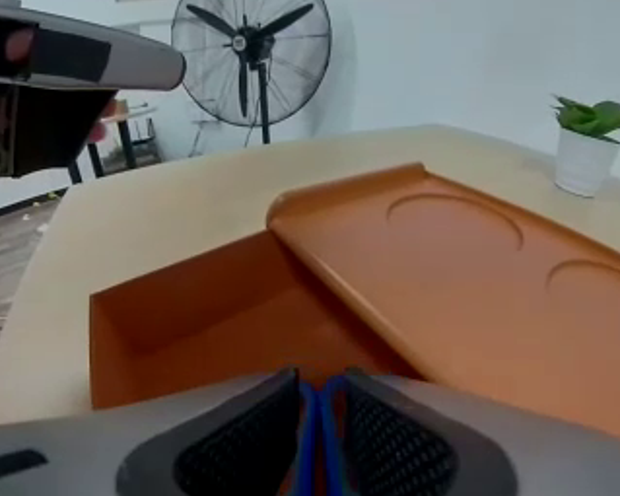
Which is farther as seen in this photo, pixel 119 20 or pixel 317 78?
pixel 119 20

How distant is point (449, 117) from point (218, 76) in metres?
1.007

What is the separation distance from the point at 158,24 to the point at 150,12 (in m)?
0.119

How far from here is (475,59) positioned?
0.636 m

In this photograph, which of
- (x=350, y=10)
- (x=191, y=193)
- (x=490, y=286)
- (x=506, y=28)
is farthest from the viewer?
(x=350, y=10)

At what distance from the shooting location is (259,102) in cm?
127.2

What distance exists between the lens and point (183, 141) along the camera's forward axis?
261.0 centimetres

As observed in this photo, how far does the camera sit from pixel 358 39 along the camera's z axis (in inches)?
38.02

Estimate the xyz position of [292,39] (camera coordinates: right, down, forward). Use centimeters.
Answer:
(-8.2, -86.2, 104.9)

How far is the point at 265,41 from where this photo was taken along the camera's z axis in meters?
1.049

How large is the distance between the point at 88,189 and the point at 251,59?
97.8 cm

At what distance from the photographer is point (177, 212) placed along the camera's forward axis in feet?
1.112

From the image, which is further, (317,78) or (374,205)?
(317,78)

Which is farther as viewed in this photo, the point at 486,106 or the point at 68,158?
the point at 486,106

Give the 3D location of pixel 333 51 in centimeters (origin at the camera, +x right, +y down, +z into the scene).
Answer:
(9.4, -84.8, 110.5)

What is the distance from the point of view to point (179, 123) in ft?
8.237

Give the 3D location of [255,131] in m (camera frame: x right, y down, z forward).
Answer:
(-0.422, -0.881, 2.110)

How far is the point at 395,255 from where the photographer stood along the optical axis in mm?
139

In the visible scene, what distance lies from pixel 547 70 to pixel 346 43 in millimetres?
791

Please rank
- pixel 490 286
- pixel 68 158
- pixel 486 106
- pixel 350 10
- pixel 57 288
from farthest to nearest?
pixel 350 10 > pixel 486 106 > pixel 57 288 > pixel 68 158 > pixel 490 286

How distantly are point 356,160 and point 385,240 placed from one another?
0.372 m

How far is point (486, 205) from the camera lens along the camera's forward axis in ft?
0.567

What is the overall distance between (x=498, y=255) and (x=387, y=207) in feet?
0.236
